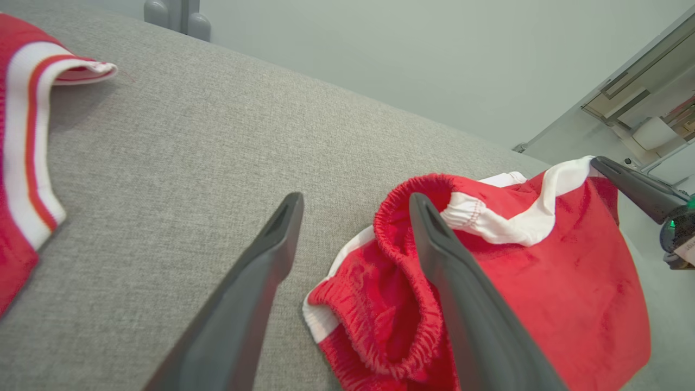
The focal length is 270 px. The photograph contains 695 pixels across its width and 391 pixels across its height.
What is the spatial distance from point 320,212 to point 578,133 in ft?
11.509

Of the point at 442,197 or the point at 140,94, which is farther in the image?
the point at 140,94

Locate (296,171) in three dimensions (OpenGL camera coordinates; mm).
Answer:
(-33, 11, -173)

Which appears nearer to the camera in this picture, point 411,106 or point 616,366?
point 616,366

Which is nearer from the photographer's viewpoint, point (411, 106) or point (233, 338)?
point (233, 338)

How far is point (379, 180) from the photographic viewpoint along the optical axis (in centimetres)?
20.4

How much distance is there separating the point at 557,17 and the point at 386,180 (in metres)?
0.620

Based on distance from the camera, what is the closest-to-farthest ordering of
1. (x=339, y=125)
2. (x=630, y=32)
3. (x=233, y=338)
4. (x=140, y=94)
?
(x=233, y=338) → (x=140, y=94) → (x=339, y=125) → (x=630, y=32)

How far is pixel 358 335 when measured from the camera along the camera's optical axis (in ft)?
0.350

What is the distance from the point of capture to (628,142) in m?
3.285

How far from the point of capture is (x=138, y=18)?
1.431 feet

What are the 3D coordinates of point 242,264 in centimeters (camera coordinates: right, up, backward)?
(-2.8, -2.0, -7.1)

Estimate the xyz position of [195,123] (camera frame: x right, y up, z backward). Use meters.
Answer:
(-0.095, 0.040, -0.163)

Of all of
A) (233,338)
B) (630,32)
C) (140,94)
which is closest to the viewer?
(233,338)

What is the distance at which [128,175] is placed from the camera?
0.126 m

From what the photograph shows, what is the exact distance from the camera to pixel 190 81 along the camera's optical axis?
0.189 meters

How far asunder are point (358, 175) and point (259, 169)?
7.0 cm

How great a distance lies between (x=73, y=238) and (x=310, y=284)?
3.96 inches

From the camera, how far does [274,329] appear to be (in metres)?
0.115

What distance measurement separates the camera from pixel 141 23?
21.9cm

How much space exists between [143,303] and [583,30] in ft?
2.759

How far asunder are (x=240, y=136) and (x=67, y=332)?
0.123m

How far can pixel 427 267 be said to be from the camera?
0.084m
